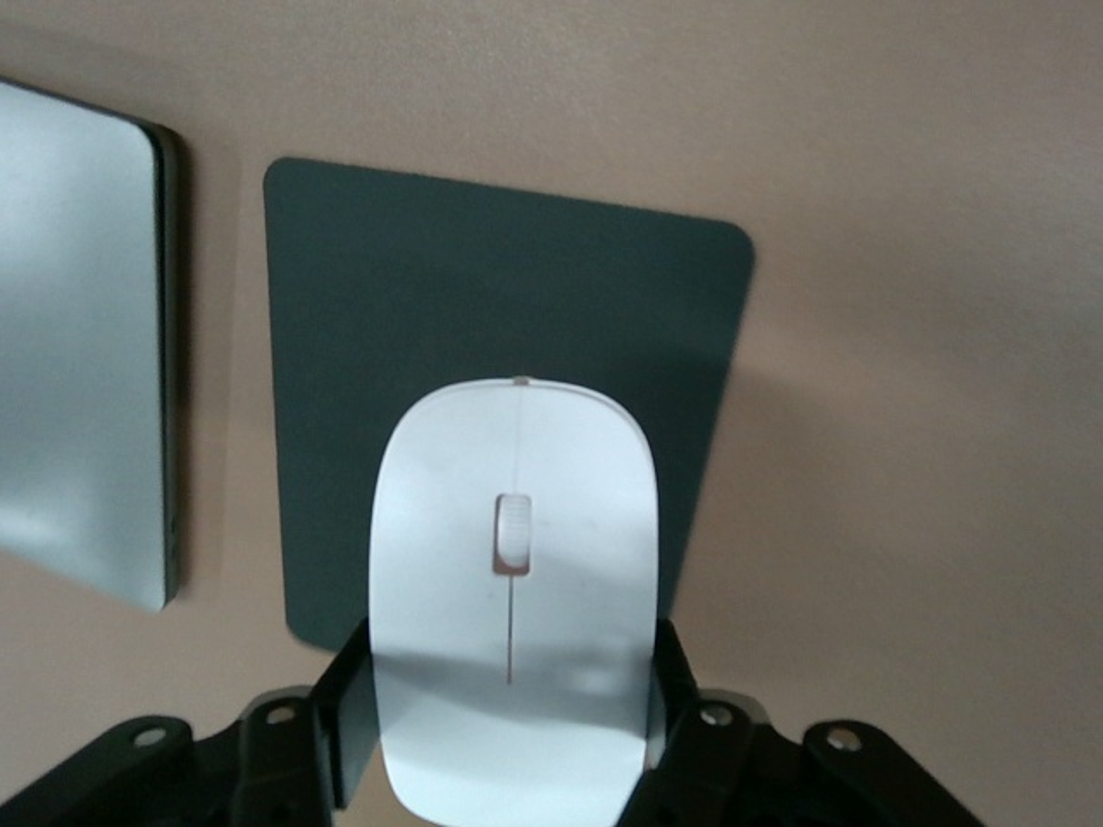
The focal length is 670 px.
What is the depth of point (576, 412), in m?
0.13
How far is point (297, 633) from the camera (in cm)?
30.0
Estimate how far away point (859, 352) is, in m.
0.20
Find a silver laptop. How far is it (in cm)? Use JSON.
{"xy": [87, 173], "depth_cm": 22.8}
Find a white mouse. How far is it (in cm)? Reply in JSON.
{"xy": [514, 564], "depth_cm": 13.7}
